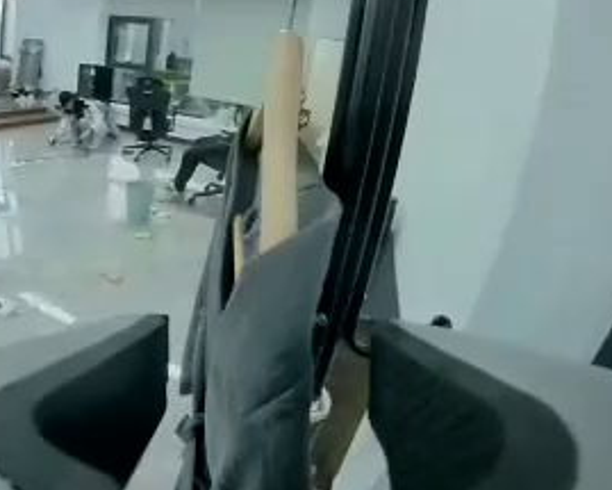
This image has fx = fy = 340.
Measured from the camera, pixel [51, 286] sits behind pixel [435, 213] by 0.84 m.
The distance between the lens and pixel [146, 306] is 1.76 m.
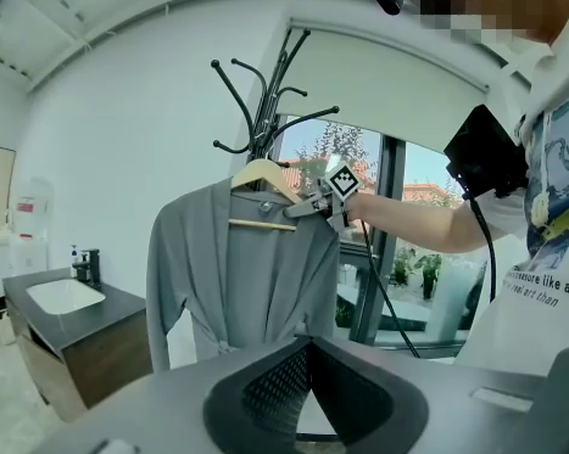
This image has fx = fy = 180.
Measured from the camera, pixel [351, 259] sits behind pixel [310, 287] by 0.44 m.
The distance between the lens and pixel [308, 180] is 1.01 m.
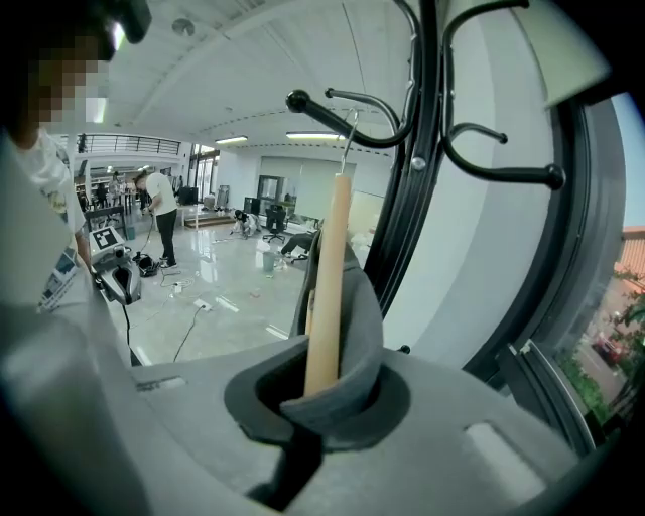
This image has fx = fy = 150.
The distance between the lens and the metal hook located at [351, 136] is 0.11 m.
